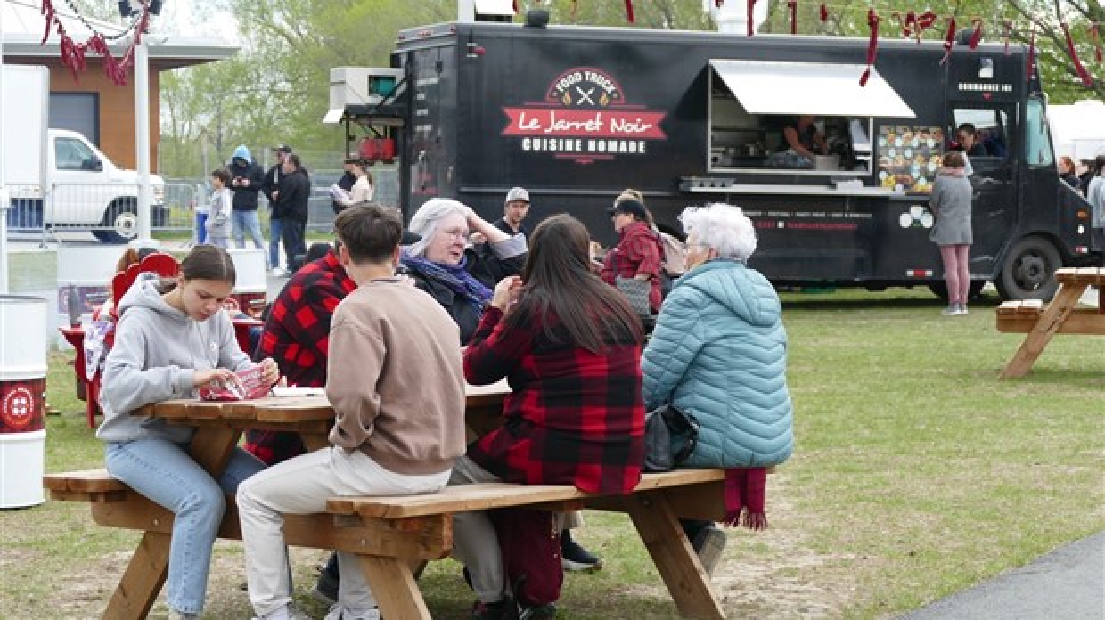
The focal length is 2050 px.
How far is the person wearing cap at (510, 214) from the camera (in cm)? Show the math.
Opposite edges: (525, 188), (506, 233)
True span: about 33.1 cm
Span in pixels = sqrt((525 - 506)^2 + (233 - 188)^2) = 49 px
Depth = focal length * true span / span in pixels = 2050 * 33.1 / 49 = 1384.8 cm
